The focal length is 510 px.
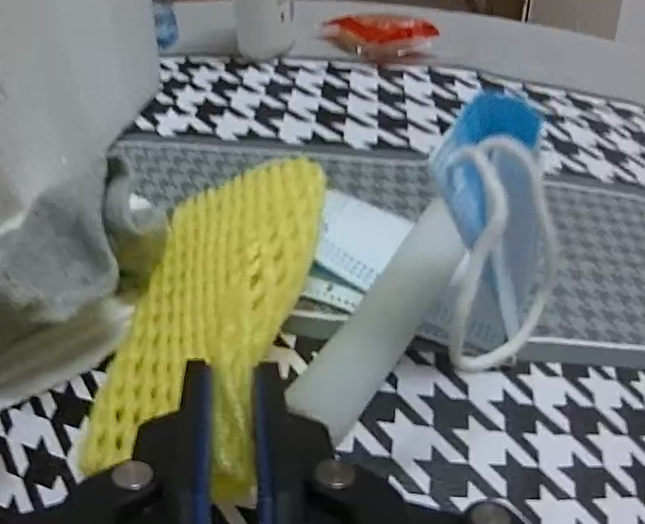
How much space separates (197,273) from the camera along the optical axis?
0.493ft

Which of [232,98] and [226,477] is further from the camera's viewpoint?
[232,98]

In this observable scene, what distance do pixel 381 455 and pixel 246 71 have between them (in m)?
0.276

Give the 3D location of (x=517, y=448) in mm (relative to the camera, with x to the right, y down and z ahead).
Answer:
(64, 59, 147)

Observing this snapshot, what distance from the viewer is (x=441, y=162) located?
0.126 metres

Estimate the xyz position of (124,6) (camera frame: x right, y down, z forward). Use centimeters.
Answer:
(-10.6, -14.4, 24.3)

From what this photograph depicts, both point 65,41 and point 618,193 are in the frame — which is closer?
point 65,41

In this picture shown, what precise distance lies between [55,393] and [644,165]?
33.4cm

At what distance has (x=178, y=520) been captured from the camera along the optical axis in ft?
0.227

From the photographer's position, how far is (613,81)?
1.179ft

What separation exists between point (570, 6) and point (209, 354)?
5.590 feet

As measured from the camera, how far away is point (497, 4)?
2412mm

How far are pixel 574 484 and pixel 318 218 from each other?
11.9 cm

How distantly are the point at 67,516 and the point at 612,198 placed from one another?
27.5 centimetres

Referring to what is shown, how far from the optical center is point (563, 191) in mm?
245

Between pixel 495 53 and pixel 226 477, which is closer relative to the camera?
pixel 226 477

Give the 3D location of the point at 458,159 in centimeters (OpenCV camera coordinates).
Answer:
(3.4, -2.4, 12.0)

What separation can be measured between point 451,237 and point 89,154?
18.4cm

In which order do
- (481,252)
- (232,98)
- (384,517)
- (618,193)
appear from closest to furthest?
(384,517) < (481,252) < (618,193) < (232,98)

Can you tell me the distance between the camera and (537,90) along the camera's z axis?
1.085 feet

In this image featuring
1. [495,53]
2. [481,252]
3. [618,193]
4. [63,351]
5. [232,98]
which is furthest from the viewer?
[495,53]

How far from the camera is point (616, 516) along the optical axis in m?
0.127

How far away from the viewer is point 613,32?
107.9cm
